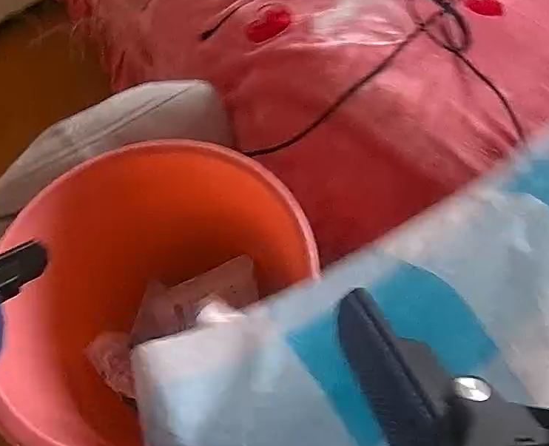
- Measure how much further back the spot at 1,392 is relative to the spot at 241,337. Use a full sentence.
- The depth gap between the spot at 241,337 and the farther spot at 1,392 is 0.050 m.
- what is distance of the spot at 192,337 to the camera
Use a full sentence.
- The range from the camera to the spot at 192,337 is 0.162 m.
- Am I right that the spot at 141,203 is closer to the camera than the spot at 190,441, or not? (yes/no)
- No.
- Estimate, in the real 3D scene, the distance from the spot at 1,392 to the spot at 241,337. Use a full sentence.
- The distance separating the spot at 1,392 and the spot at 241,337 is roughly 0.156 m.
- Guess how far the spot at 157,223 is from the lens. Use a full sentence.
- Seen from the camera, the spot at 157,223 lies at a depth of 0.366 m.
- How far off is the spot at 172,214 from whoever took this picture? Use a full sentence.
- In camera coordinates, the spot at 172,214 has a depth of 0.357 m.
- How long would a straight line from the spot at 172,214 to the spot at 190,441 be? Use a full sentence.
- The segment joining the spot at 172,214 and the spot at 190,441 has a length of 0.247 m.
